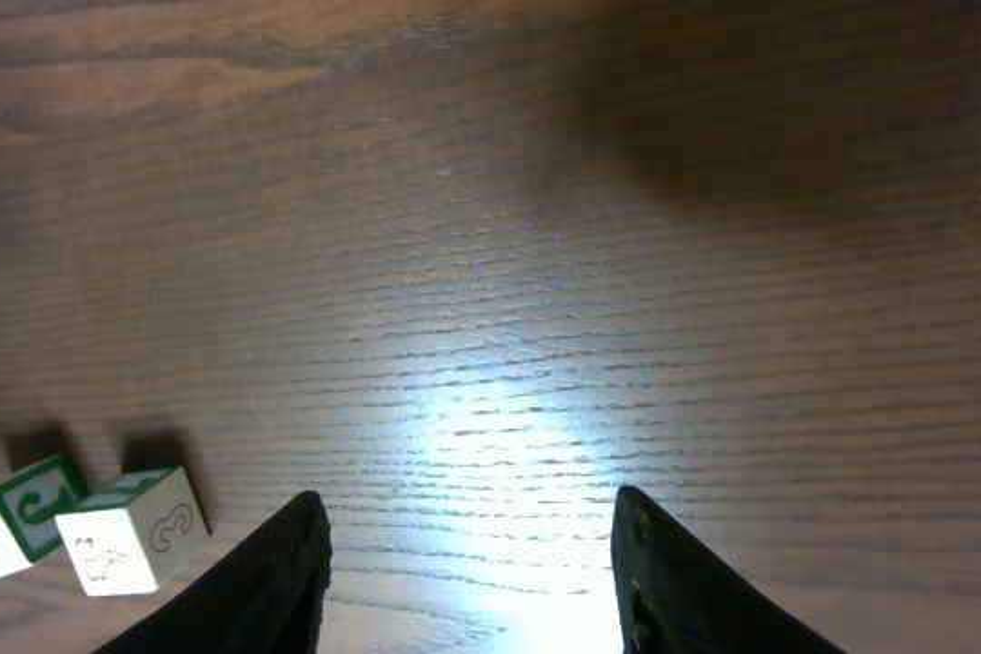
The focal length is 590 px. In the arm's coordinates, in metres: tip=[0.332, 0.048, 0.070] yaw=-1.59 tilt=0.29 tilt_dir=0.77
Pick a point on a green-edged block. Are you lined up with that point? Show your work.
Green-edged block: pixel (39, 493)
Where the gripper would land: (519, 382)
Offset right in the image ≈ -0.167 m
Offset up in the image ≈ -0.050 m
Image right, in the arm's axes = (cos(yaw), sin(yaw)) = (cos(-1.59), sin(-1.59)) = (-0.019, -1.000)
Image up, in the arm's axes = (-sin(yaw), cos(yaw)) = (1.000, -0.019)
Move = offset right · image right + offset up · image up = -0.167 · (-0.019, -1.000) + (-0.050) · (1.000, -0.019) = (-0.047, 0.168) m
Goal = tip + move = (0.332, 0.048) + (-0.047, 0.168) = (0.285, 0.216) m
Distance to move = √((-0.047)² + 0.168²) = 0.174 m
Lined up (within 0.02 m)? 0.174 ≥ 0.02, so no
